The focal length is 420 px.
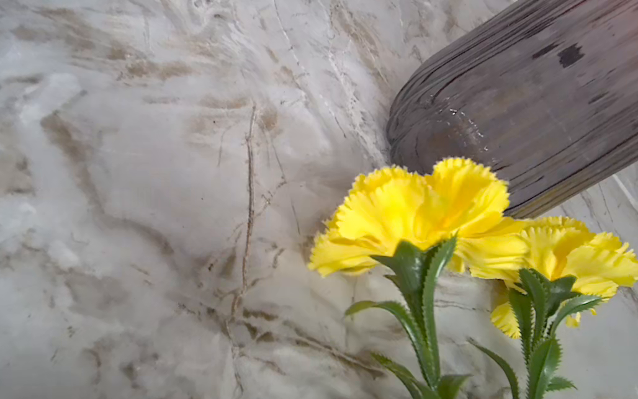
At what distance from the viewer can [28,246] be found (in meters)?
0.13

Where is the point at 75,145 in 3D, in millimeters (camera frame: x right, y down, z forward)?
(-95, -20, 150)

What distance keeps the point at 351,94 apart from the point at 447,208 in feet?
0.34

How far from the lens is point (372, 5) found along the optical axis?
308 mm

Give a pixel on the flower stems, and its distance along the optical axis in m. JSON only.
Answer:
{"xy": [432, 385], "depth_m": 0.190}

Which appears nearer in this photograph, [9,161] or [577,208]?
[9,161]

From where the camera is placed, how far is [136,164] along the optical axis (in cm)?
16.3

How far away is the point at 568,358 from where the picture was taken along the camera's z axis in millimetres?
292

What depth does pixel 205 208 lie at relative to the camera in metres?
0.17

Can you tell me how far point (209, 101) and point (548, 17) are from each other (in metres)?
0.15

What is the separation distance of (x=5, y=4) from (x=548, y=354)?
0.923 ft

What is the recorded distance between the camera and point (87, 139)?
154 mm

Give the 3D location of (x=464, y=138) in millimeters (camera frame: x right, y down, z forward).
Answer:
(67, -26, 232)

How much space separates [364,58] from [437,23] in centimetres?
9.5

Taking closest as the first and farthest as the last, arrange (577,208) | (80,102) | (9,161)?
(9,161) < (80,102) < (577,208)

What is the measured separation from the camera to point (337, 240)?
18.0 centimetres

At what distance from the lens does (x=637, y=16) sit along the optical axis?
202mm

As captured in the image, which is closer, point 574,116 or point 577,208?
point 574,116
